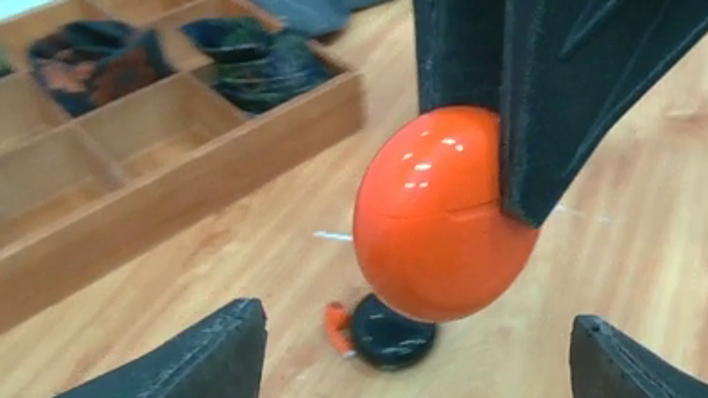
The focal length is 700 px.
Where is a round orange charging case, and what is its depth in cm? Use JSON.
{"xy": [438, 248], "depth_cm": 14.4}
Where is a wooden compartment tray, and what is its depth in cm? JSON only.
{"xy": [40, 198], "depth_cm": 46.3}
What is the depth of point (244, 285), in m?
0.42
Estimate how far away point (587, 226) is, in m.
0.45
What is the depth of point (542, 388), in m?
0.36
